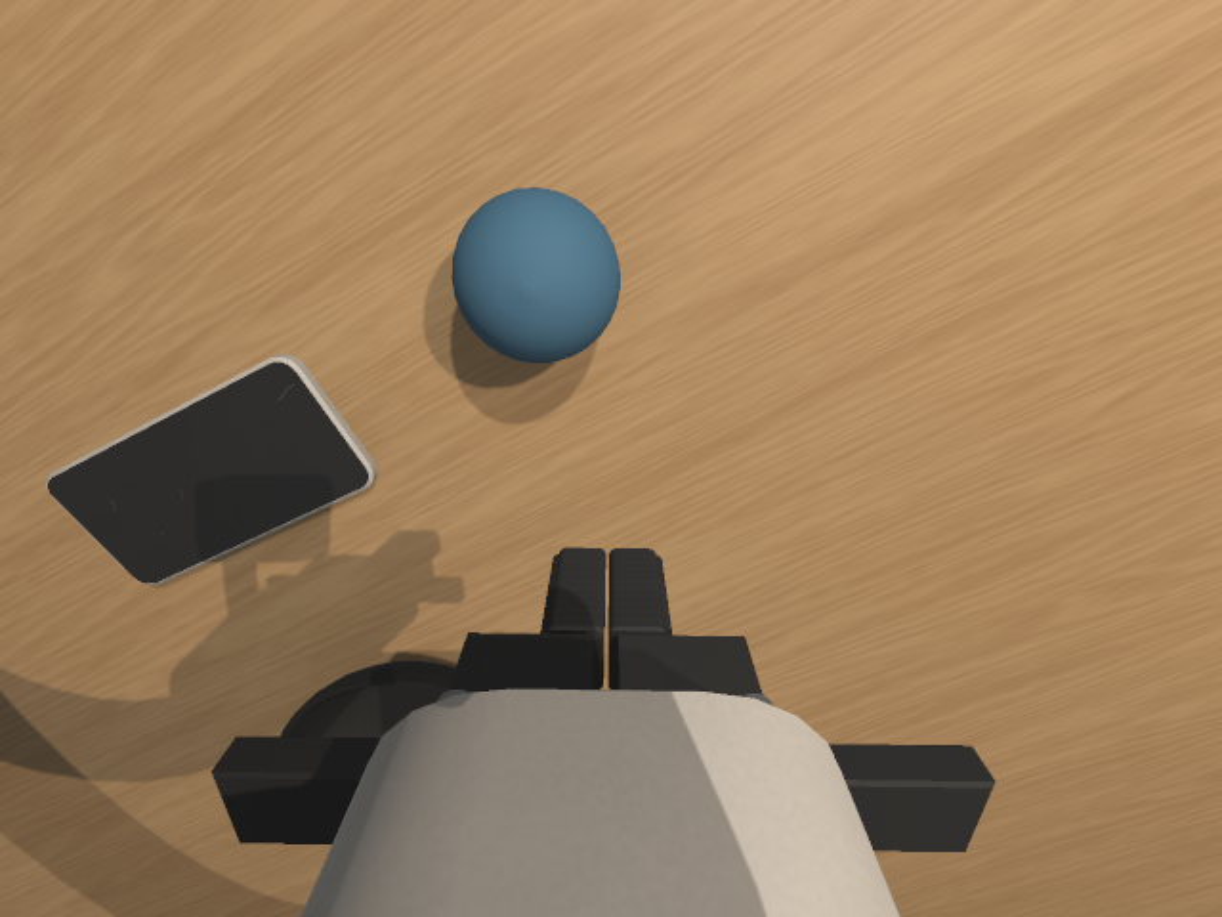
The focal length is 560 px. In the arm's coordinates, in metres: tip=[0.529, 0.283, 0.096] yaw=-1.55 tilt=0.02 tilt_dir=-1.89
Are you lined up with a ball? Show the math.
Ball: pixel (535, 276)
Going straight down, the gripper lands at: (605, 363)
Offset right in the picture ≈ -0.024 m
Offset up in the picture ≈ 0.049 m
Picture right, in the arm's axes = (cos(yaw), sin(yaw)) = (cos(-1.55), sin(-1.55)) = (0.021, -1.000)
Picture up, in the arm's axes = (-sin(yaw), cos(yaw)) = (1.000, 0.021)
Move = offset right × picture right + offset up × picture up = -0.024 × (0.021, -1.000) + 0.049 × (1.000, 0.021) = (0.048, 0.025) m
Target = tip + move = (0.529, 0.283) + (0.048, 0.025) = (0.577, 0.308) m
Distance to move = √(0.048² + 0.025²) = 0.054 m
Lined up (within 0.02 m)? 0.054 ≥ 0.02, so no
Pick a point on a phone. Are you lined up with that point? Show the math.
Phone: pixel (216, 472)
Going straight down, the gripper lands at: (605, 363)
Offset right in the picture ≈ -0.197 m
Offset up in the picture ≈ -0.057 m
Picture right, in the arm's axes = (cos(yaw), sin(yaw)) = (cos(-1.55), sin(-1.55)) = (0.021, -1.000)
Picture up, in the arm's axes = (-sin(yaw), cos(yaw)) = (1.000, 0.021)
Move = offset right × picture right + offset up × picture up = -0.197 × (0.021, -1.000) + (-0.057) × (1.000, 0.021) = (-0.061, 0.196) m
Target = tip + move = (0.529, 0.283) + (-0.061, 0.196) = (0.468, 0.479) m
Distance to move = √((-0.061)² + 0.196²) = 0.205 m
Lined up (within 0.02 m)? 0.205 ≥ 0.02, so no
